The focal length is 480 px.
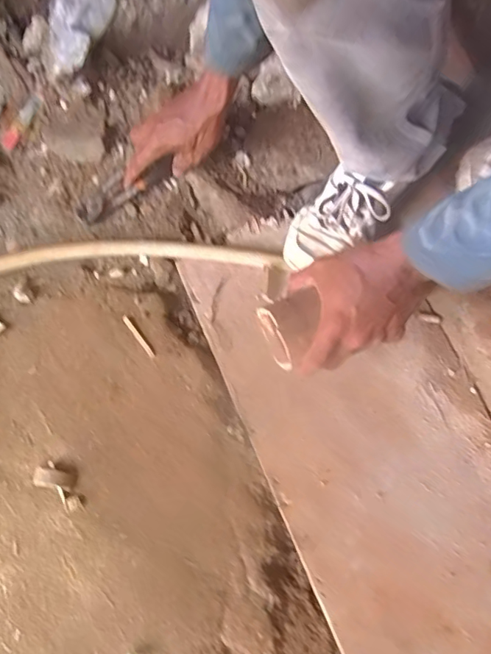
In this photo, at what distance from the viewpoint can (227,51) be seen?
1.738 ft

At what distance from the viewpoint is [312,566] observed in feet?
1.730

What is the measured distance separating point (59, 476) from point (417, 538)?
43.5 centimetres

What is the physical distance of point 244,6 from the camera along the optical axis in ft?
1.630

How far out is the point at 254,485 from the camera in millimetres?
564

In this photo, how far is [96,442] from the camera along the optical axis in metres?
0.559

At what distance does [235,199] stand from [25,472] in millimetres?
458

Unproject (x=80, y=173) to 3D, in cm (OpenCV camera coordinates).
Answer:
(-23.6, -21.4, 69.4)

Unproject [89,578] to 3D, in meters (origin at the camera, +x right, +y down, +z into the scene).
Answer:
(-0.176, 0.284, 0.493)

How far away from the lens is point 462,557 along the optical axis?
1.820 feet

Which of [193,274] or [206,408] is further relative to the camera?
[193,274]

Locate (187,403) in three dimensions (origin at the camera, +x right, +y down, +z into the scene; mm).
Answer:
(-74, 98, 588)

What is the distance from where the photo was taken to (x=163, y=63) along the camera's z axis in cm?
80.6

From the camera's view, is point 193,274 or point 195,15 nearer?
point 193,274

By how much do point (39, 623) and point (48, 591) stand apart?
0.034 m

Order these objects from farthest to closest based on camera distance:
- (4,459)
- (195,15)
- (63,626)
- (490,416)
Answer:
1. (195,15)
2. (490,416)
3. (4,459)
4. (63,626)

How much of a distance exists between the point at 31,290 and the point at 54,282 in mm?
34

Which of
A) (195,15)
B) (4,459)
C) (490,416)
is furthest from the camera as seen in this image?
(195,15)

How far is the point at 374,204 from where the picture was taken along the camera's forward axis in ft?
1.950

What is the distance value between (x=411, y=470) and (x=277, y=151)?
480mm

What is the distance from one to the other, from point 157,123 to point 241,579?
1.830ft

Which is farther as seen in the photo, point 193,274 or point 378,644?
point 193,274

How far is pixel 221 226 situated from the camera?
27.56 inches
